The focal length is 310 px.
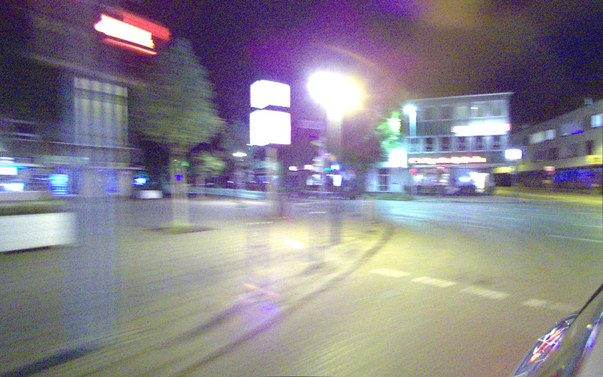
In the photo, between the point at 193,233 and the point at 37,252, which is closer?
the point at 37,252

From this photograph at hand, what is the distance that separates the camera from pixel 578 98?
138ft

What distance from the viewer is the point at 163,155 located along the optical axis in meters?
35.5

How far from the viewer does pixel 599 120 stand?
38546 mm

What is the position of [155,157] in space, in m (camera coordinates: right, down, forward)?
(-16.80, -3.10, 36.98)

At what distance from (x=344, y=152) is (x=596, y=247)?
93.9 ft

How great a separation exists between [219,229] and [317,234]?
293cm

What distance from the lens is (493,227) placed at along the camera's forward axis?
1094 cm

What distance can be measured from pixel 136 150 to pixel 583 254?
105 feet

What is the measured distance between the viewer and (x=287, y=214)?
1304 centimetres

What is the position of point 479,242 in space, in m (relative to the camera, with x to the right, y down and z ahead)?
(4.73, 1.44, 8.10)

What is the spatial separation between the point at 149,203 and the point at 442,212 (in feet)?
56.8

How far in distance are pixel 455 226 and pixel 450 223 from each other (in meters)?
1.05

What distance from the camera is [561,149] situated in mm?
46308

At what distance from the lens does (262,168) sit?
64.1 meters

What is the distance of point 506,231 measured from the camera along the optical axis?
10.0 m

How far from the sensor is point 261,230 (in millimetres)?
8908

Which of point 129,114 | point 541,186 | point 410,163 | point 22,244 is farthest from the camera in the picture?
point 541,186

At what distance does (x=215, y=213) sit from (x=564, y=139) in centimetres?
5357

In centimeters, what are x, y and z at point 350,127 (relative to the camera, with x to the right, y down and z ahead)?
(522, -549, 3107)

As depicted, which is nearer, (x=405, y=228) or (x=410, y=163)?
(x=405, y=228)

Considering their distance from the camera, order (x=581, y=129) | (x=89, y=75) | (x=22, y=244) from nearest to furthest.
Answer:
(x=89, y=75) → (x=22, y=244) → (x=581, y=129)

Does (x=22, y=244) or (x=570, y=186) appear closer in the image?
(x=22, y=244)
